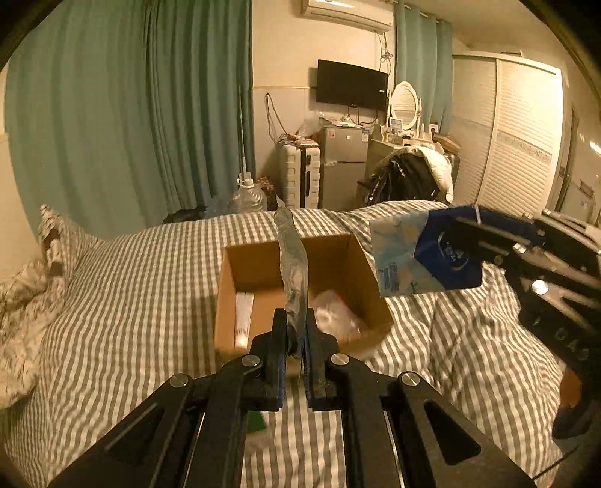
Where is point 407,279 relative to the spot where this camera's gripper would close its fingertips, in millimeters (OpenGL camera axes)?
(73, 21, -3)

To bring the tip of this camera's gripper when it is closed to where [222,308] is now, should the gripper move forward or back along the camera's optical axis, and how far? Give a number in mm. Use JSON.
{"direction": "forward", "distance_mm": 161}

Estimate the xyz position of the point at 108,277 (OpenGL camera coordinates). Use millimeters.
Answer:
(-458, -50, -442)

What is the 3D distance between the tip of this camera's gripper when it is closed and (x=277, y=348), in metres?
0.046

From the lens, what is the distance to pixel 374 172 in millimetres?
1537

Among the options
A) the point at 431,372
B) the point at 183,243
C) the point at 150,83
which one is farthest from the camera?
the point at 150,83

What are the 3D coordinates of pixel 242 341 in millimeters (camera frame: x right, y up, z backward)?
(-78, -130, -340)

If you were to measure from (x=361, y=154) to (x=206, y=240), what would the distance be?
5.513ft

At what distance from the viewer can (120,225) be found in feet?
3.588

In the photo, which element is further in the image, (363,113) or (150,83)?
(363,113)

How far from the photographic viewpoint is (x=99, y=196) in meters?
0.867

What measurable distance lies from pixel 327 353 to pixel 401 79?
2.641m

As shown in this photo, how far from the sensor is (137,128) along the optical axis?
1265 mm

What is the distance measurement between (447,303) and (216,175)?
6.898 ft

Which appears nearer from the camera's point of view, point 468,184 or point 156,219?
point 156,219

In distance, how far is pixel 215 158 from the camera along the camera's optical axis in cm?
191.1

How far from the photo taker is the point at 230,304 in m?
0.349

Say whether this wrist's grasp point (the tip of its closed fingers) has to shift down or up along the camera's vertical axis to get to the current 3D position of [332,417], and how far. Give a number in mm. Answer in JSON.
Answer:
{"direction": "down", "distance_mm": 178}

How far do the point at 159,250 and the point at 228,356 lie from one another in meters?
0.415

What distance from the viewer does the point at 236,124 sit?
5.911 ft

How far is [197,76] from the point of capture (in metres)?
1.420

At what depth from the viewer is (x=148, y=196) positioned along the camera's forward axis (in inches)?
60.58

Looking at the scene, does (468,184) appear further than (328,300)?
Yes

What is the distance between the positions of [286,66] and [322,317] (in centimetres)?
211.7

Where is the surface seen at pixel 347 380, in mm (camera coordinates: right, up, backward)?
(18, -40, -67)

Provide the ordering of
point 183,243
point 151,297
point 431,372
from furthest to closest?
point 183,243
point 151,297
point 431,372

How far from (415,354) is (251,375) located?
1.168 feet
